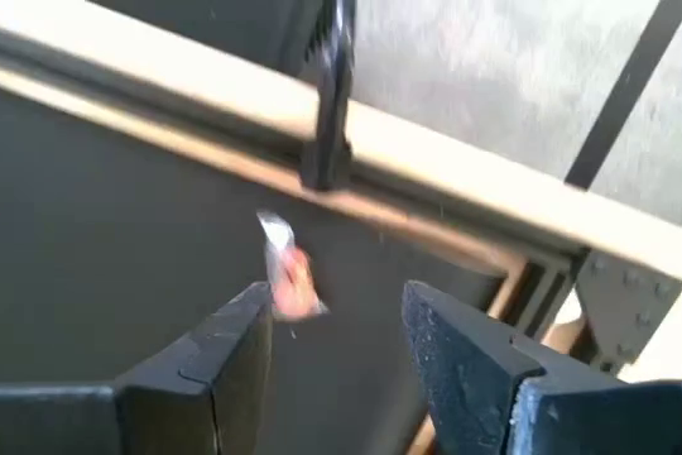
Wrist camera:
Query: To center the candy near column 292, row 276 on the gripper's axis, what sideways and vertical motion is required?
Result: 1.8 centimeters left, 5.8 centimeters down
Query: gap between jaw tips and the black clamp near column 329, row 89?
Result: 10.9 centimeters
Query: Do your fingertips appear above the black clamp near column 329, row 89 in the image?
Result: no
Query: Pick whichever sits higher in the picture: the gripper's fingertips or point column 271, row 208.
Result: point column 271, row 208
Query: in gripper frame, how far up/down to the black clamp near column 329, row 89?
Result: 4.9 centimeters up
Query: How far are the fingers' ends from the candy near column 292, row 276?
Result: 13.7 centimeters
